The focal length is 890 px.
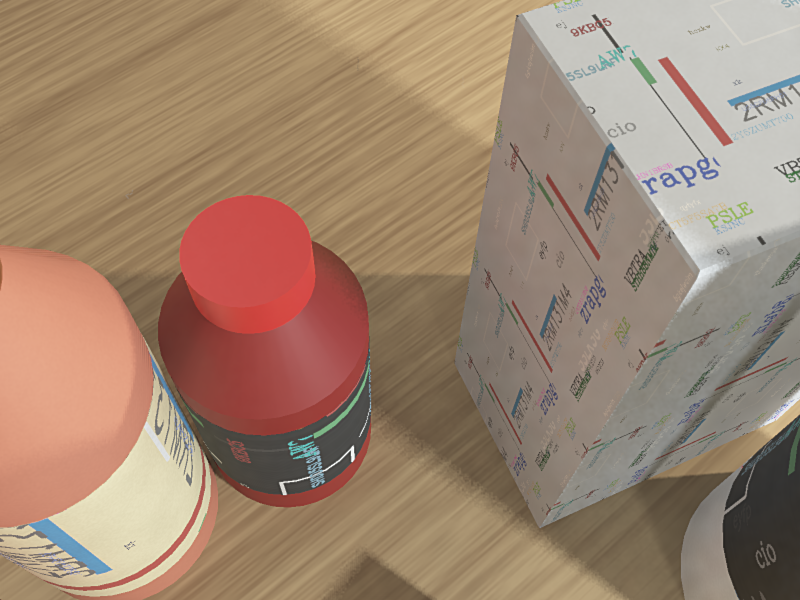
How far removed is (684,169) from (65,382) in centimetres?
12.4

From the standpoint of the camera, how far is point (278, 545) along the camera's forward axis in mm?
285

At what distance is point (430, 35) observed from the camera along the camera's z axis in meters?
0.39

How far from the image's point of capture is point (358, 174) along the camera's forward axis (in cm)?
35.6

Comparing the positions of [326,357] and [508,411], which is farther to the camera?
[508,411]

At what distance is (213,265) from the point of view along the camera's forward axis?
0.655 feet

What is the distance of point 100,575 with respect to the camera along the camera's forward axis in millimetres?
241

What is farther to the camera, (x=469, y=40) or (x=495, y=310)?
(x=469, y=40)

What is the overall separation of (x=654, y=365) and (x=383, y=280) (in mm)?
165

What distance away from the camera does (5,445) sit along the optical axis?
0.17 meters

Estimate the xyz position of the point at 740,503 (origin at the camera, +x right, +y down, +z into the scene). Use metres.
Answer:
(0.092, 0.055, 0.241)

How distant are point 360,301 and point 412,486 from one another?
8.9 centimetres

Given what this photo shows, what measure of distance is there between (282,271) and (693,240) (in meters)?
0.09

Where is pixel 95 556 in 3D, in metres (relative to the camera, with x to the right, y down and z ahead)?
(-0.078, 0.065, 0.226)

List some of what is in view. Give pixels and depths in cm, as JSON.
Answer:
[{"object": "box", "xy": [637, 242], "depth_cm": 16.0}]

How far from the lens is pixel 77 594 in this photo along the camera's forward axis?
262 mm

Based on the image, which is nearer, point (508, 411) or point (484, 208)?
point (484, 208)

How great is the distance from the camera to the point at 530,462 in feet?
0.89
